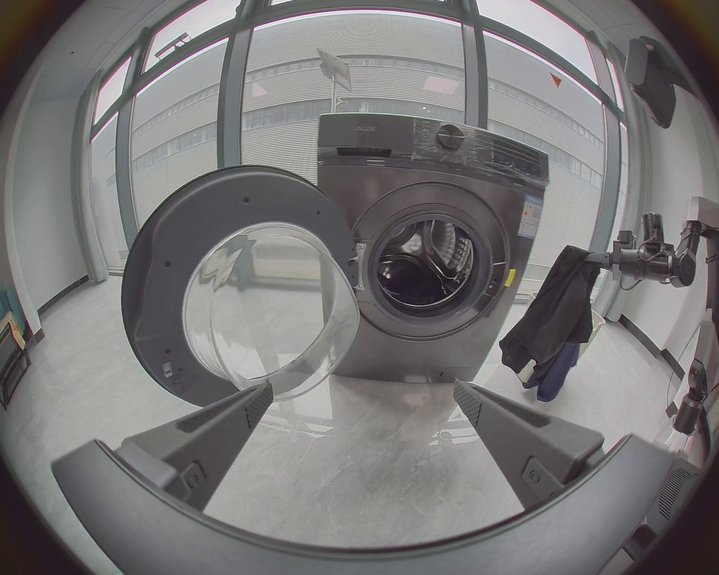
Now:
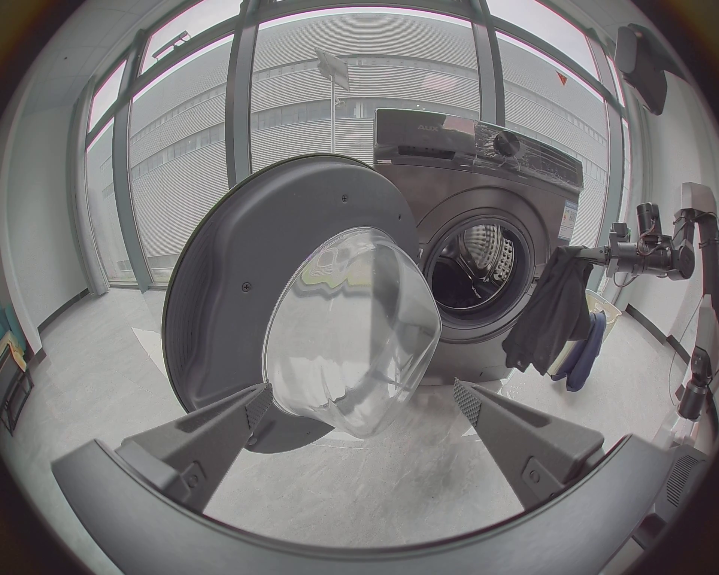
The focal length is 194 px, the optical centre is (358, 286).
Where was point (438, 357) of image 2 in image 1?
[392, 352]
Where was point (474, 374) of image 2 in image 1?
[435, 373]
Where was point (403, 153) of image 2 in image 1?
[341, 154]
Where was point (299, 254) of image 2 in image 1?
[208, 242]
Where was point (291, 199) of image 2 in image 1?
[199, 204]
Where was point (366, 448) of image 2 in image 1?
[315, 434]
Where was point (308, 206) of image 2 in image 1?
[212, 208]
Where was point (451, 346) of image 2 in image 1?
[407, 343]
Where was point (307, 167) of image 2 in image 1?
[215, 179]
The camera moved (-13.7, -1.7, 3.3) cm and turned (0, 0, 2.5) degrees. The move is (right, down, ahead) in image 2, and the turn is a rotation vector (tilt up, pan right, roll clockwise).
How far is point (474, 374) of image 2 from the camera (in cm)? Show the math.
In image 1: (435, 373)
Lens distortion: too large to triangulate
Depth by eye ~ 62.1 cm
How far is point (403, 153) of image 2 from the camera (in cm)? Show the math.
In image 1: (341, 154)
Lens distortion: too large to triangulate
Depth by eye ~ 34.3 cm
